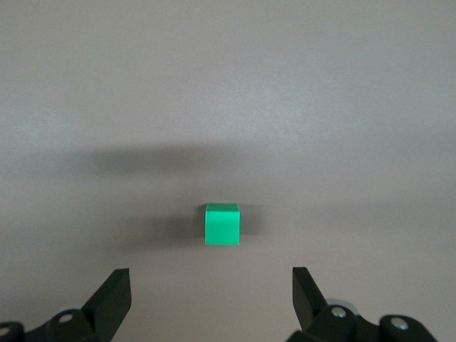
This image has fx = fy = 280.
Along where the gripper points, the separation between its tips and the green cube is 4.8 in.
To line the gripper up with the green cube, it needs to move 0.2 in to the right.
